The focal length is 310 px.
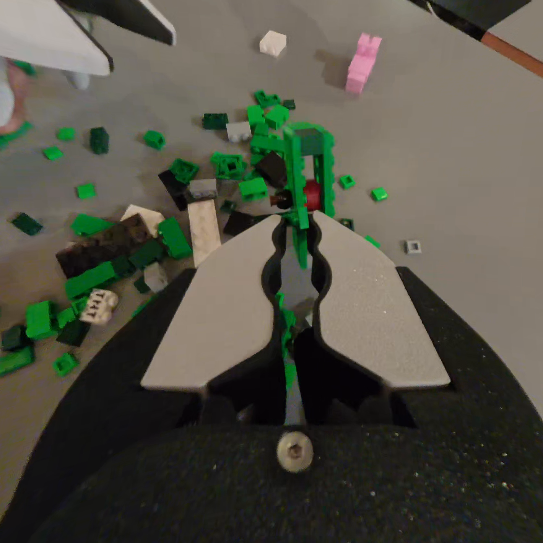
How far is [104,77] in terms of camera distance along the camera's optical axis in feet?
0.784

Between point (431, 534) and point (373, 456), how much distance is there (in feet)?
0.036

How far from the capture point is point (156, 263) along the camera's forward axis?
0.171m

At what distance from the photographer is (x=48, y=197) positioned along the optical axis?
0.661 feet

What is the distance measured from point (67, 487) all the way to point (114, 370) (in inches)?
0.81

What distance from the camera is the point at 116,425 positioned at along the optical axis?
0.063 metres

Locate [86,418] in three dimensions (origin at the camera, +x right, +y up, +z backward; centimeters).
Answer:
(-3.4, -2.7, -6.5)

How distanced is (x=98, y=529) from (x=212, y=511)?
15 mm

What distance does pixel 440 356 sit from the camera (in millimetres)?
68

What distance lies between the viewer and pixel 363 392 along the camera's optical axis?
0.224 ft

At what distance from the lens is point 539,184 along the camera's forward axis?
19.0 centimetres

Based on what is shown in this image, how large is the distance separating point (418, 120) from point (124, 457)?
25.5 cm

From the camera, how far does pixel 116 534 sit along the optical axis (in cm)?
4.8

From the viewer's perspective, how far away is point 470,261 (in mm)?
174

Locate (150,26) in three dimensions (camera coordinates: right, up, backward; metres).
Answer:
(-0.050, 0.103, -0.124)

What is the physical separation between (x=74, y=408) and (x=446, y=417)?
0.233ft

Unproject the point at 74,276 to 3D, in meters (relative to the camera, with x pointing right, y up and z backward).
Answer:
(-0.103, -0.001, -0.177)
